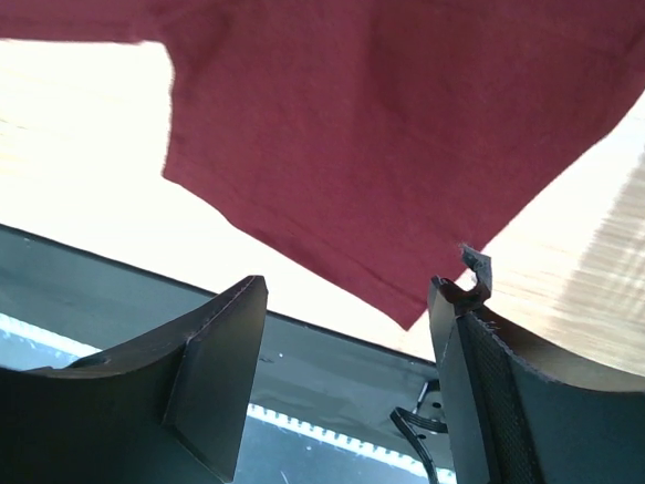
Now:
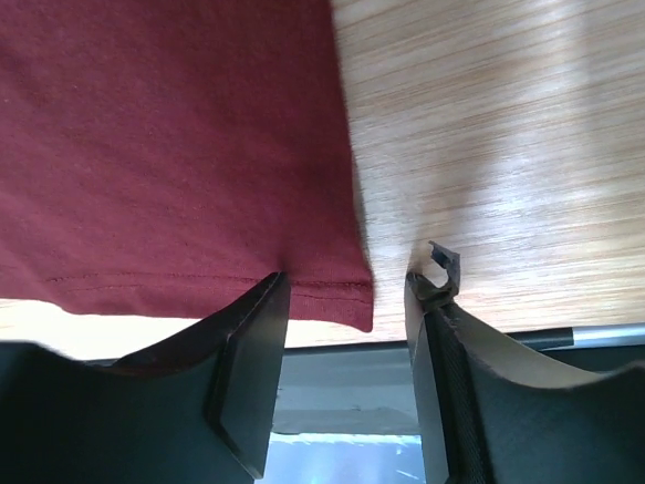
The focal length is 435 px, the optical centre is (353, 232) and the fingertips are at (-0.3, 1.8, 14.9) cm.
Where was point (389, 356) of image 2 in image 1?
[387, 359]
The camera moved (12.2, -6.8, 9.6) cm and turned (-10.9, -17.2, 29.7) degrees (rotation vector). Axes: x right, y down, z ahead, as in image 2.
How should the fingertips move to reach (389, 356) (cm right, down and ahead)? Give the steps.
In image 1: (387, 359)
Lens distortion: small
Corrected for the turn = (387, 359) rotated by (10.9, 17.2, -29.7) degrees = (559, 214)
Parallax in x = 559 - 389 = 170 px
Pixels from centre = 559 - 353 = 206 px
Depth = (focal length * move right - pixels from centre * move ahead) / parallax = (435 * 12.2 - 206 * 9.6) / 170 = (5307 - 1977.6) / 170 = 3329.4 / 170 = 19.6 cm
Right of the camera = (x - centre x) * depth / focal length = (389 - 353) * 19.6 / 435 = 1.6 cm
Down from the camera = (y - centre y) * depth / focal length = (356 - 232) * 19.6 / 435 = 5.6 cm
From the fingertips = (right, down, depth) - fingertips = (1.6, 5.6, 19.6) - (-0.3, 1.8, 14.9) = (1.9, 3.8, 4.7) cm
Would closing now pinch that exact spot? no
